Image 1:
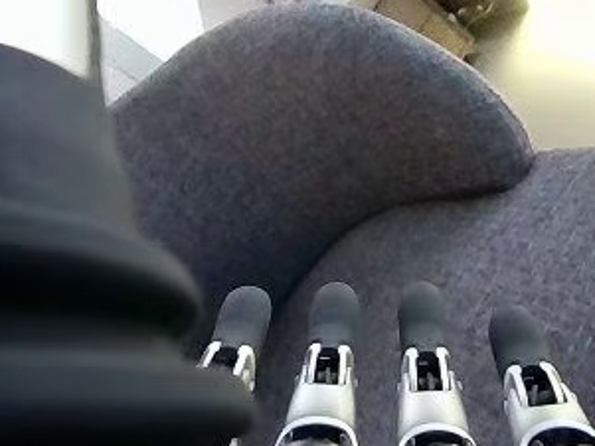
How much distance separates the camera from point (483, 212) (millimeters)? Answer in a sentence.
Point (483, 212) lies at roughly 593 millimetres from the camera.
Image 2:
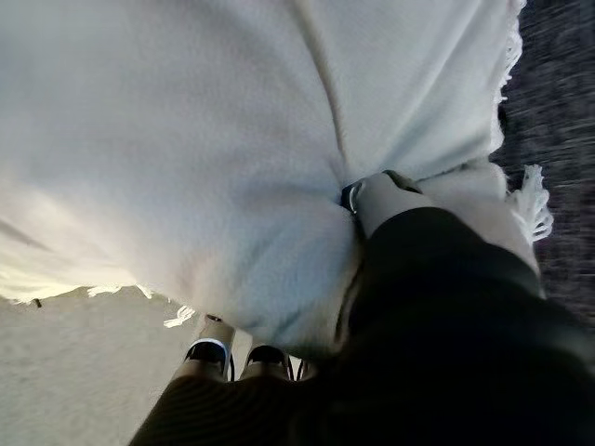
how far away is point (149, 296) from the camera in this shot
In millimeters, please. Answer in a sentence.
Point (149, 296) appears at a camera distance of 309 millimetres.
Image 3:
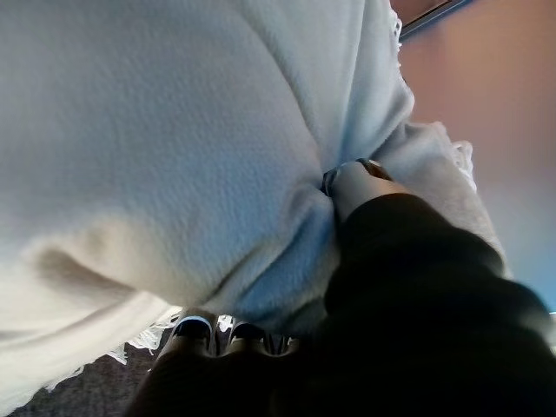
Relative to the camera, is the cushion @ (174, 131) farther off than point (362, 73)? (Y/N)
N
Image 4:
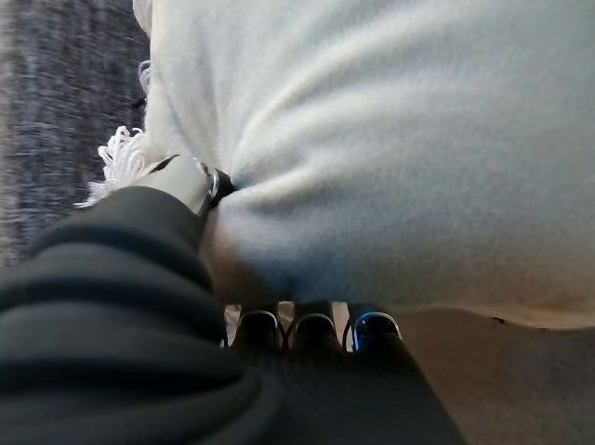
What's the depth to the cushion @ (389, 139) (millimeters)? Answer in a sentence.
The camera is separated from the cushion @ (389, 139) by 58 millimetres.
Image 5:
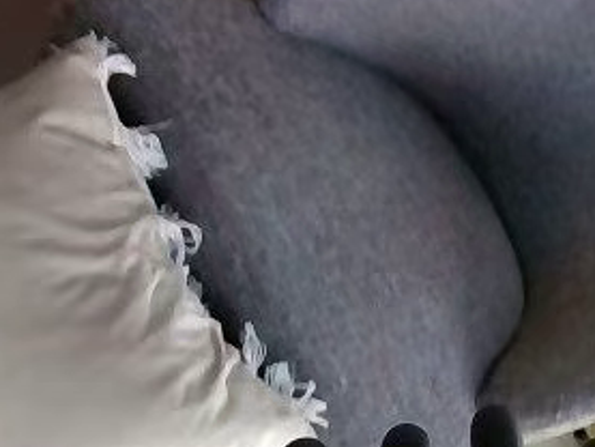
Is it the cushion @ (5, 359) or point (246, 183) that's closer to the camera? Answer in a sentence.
Of the cushion @ (5, 359) and point (246, 183), the lower depth value goes to the cushion @ (5, 359).
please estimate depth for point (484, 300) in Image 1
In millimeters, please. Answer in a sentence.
The camera sees point (484, 300) in Image 1 at a depth of 508 millimetres.
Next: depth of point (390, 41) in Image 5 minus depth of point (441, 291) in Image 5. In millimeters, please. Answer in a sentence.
The difference in camera distance, point (390, 41) in Image 5 minus point (441, 291) in Image 5, is 178 millimetres.
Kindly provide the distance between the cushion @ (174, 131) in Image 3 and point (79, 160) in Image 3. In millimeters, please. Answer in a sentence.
Measured point to point, the cushion @ (174, 131) in Image 3 and point (79, 160) in Image 3 are 18 millimetres apart.
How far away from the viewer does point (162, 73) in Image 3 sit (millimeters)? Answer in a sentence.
The depth of point (162, 73) in Image 3 is 53 millimetres.
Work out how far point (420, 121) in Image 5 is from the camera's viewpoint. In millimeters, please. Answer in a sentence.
The z-distance from the camera to point (420, 121) in Image 5 is 922 millimetres.
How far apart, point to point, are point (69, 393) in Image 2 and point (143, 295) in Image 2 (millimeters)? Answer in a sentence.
Taking depth into account, point (69, 393) in Image 2 and point (143, 295) in Image 2 are 107 millimetres apart.
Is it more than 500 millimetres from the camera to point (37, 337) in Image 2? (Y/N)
N
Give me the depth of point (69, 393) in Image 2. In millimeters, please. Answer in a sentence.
Along the camera's viewing axis, point (69, 393) in Image 2 is 271 millimetres out.
